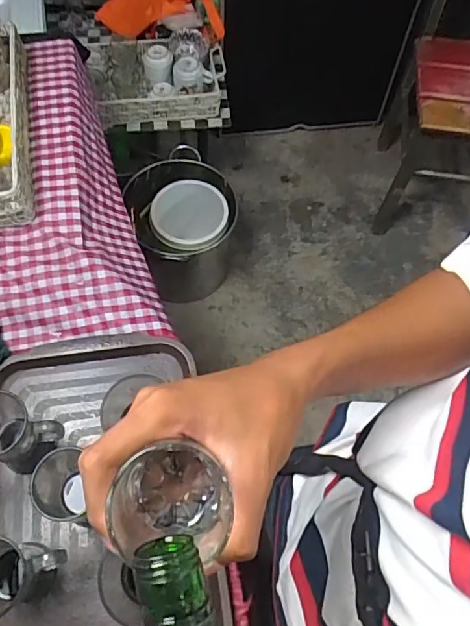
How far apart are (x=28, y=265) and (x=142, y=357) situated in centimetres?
23.4

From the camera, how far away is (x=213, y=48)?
4.541 feet

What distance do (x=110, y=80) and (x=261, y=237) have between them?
2.332 feet

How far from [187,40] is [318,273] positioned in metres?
0.81

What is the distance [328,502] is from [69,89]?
0.84 m

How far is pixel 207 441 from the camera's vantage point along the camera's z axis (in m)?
0.26

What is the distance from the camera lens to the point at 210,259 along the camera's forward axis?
1.62 m

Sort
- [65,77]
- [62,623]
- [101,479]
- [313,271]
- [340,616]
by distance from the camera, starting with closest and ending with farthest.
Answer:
[101,479]
[340,616]
[62,623]
[65,77]
[313,271]

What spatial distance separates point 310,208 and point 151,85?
0.73 m

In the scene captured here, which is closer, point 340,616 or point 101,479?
point 101,479

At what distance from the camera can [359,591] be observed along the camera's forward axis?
0.39 m

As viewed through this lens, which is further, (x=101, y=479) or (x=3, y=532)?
(x=3, y=532)

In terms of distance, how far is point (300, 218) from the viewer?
178.6 cm

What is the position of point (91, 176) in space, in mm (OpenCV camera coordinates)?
(-262, -249, 879)

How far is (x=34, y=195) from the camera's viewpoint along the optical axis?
80.7cm

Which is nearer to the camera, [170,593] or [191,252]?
[170,593]

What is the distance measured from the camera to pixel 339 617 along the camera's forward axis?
0.41 meters

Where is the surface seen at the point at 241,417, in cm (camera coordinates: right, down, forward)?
(0.2, 5.4, 26.3)

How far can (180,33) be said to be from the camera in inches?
53.61

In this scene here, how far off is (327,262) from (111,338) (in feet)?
3.61

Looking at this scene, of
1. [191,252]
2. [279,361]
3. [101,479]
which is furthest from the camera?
[191,252]

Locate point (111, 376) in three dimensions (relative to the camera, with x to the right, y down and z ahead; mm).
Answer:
(-183, 93, 726)

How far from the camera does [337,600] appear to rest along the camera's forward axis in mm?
413
